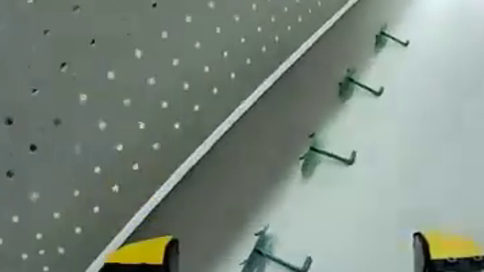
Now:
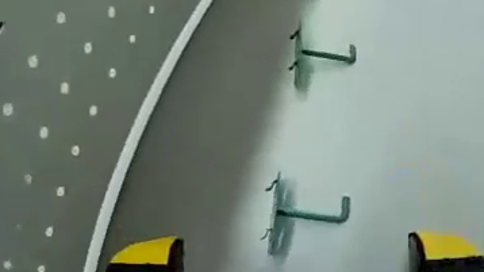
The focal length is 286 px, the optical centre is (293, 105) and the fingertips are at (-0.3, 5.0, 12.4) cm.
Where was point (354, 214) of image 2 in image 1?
[313, 271]
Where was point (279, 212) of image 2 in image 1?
[257, 251]
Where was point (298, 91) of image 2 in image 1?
[302, 176]
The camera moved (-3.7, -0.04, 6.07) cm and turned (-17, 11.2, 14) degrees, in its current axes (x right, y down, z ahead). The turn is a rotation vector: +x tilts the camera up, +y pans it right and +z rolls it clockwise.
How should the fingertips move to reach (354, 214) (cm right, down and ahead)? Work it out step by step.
Match in image 1: (313, 271)
Lens distortion: large, but it mostly cancels out here
Corrected for the turn = (313, 271) rotated by (17, -11.2, -14) degrees = (283, 170)
Disparity in x = 283 - 354 = -71 px
Pixels from centre = 283 - 293 = -10 px
Depth = (focal length × move right - pixels from centre × move ahead) / disparity = (286 × (-3.7) - (-10) × 6.07) / (-71) = (-1058.2 - (-60.7)) / (-71) = -997.5 / (-71) = 14.0 cm
Right of the camera ≈ 3.2 cm
Down from the camera ≈ 5.7 cm
From the fingertips = (right, down, depth) - fingertips = (3.2, 5.7, 14.0) - (-0.3, 5.0, 12.4) = (3.5, 0.7, 1.6) cm
Between the fingers? no
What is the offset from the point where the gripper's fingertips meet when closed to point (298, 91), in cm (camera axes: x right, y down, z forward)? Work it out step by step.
Match in image 1: (302, 176)
Lens distortion: small
Corrected for the turn = (302, 176) rotated by (17, -11.2, -14) degrees = (253, 93)
Disparity in x = 253 - 298 = -45 px
Pixels from centre = 253 - 293 = -40 px
Depth = (focal length × move right - pixels from centre × move ahead) / disparity = (286 × (-3.7) - (-40) × 6.07) / (-45) = (-1058.2 - (-242.8)) / (-45) = -815.4 / (-45) = 18.1 cm
Right of the camera = (x - centre x) × depth / focal length = (298 - 293) × 18.1 / 286 = 0.3 cm
Down from the camera = (y - centre y) × depth / focal length = (91 - 105) × 18.1 / 286 = -0.9 cm
From the fingertips = (right, down, depth) - fingertips = (0.3, -0.9, 18.1) - (-0.3, 5.0, 12.4) = (0.6, -5.9, 5.7) cm
Between the fingers? no
